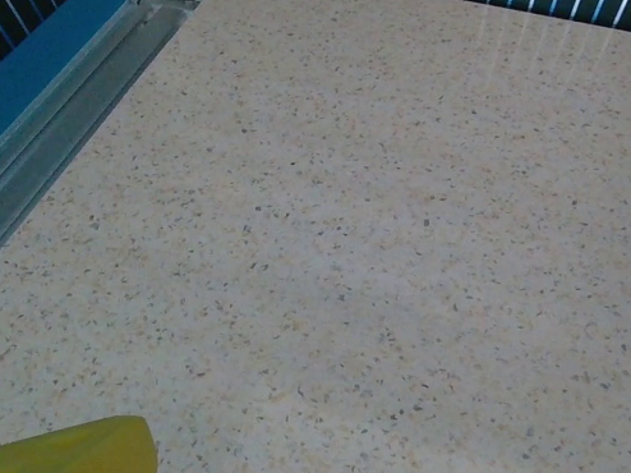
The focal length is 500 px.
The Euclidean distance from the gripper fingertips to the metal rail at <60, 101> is 16.0 in.
